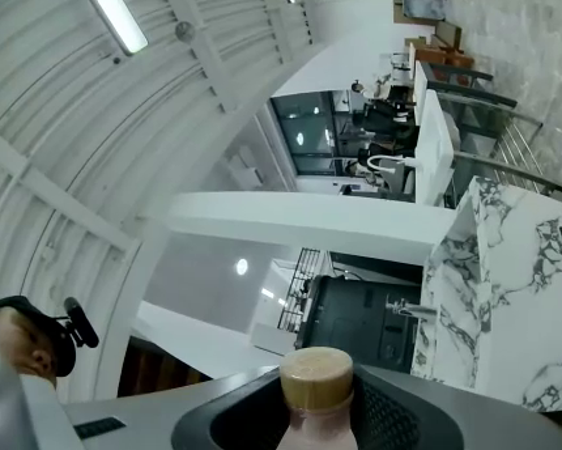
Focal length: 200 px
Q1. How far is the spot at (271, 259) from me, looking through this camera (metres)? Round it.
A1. It's about 5.72 m away.

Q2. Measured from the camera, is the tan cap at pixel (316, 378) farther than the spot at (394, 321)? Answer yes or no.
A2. No

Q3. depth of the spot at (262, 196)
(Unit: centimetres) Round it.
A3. The camera is 118 cm from the spot at (262, 196).

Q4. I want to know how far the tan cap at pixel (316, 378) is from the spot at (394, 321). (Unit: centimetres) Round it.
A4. I'd say 100 cm.

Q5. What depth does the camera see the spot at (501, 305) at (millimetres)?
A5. 170 mm or so.

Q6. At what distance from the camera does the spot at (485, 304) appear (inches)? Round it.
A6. The camera is 8 in from the spot at (485, 304).

